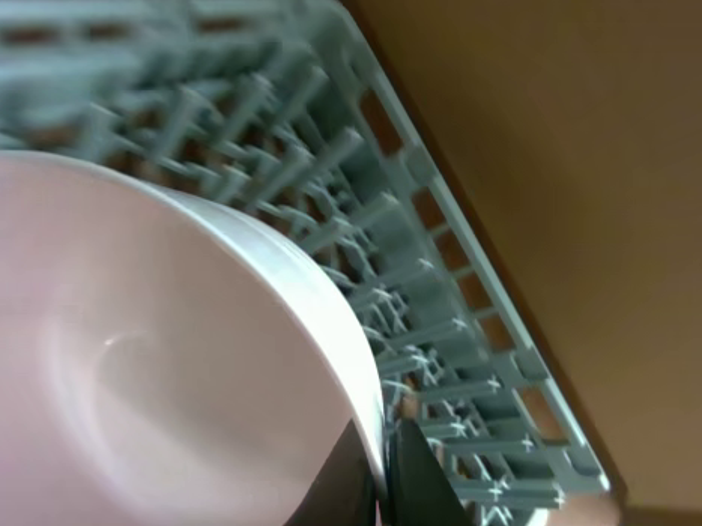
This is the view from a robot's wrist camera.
**Question:** Does the grey rack at (409, 220) lie farther from the camera than the surface at (114, 394)? (Y/N)
**Answer:** Y

**Question:** Say the depth of the surface at (662, 296).
**Answer:** It's roughly 44.4 centimetres from the lens.

**Question:** From the camera, how far is the surface at (274, 36)?
**Answer:** 38.4 centimetres from the camera.

**Question:** Quick one: the surface at (90, 465) nearer the lens than the surface at (384, 233)? (Y/N)
**Answer:** Y

**Question:** Give me the depth of the surface at (215, 474).
**Answer:** Estimated at 14.2 centimetres.

**Question:** Find the distance between the surface at (465, 241) and the camera.
**Answer:** 39.1 centimetres.

**Question:** Please determine how far apart the surface at (662, 296) and the grey rack at (409, 220) are.
**Answer:** 25.5 centimetres or so.

